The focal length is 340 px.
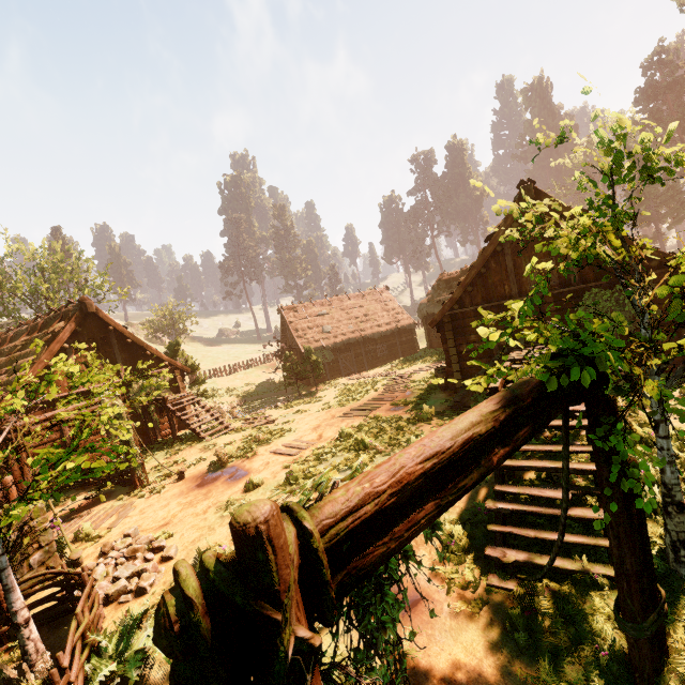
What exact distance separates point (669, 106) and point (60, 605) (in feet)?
213

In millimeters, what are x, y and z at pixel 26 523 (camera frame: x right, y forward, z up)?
(-6994, 7574, -4012)

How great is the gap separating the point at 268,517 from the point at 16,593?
22.7ft

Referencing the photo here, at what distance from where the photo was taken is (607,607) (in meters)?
4.22

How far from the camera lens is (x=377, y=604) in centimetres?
168

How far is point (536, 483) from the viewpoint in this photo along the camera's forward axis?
6633mm

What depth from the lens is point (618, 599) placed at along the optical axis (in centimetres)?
354

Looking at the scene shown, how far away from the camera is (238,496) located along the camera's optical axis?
9898 millimetres

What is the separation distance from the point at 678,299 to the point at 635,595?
281 centimetres

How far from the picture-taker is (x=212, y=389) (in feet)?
119

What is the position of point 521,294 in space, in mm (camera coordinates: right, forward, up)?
(7385, 14109, 1962)

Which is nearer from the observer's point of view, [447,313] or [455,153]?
[447,313]

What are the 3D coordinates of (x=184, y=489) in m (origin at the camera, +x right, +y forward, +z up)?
(-5.23, 11.35, -4.88)

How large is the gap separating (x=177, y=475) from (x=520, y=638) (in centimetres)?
1228

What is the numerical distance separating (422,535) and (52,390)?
24.0 ft

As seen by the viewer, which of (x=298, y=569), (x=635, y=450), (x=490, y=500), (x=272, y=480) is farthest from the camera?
(x=272, y=480)

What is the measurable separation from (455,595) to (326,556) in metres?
5.00

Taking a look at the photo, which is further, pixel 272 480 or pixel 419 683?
pixel 272 480

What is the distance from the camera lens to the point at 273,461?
1191 centimetres

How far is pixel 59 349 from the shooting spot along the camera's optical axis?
52.0ft

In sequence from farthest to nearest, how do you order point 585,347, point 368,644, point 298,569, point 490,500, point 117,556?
1. point 117,556
2. point 490,500
3. point 585,347
4. point 368,644
5. point 298,569

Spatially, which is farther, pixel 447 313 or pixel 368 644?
pixel 447 313

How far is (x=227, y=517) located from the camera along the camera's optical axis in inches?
347
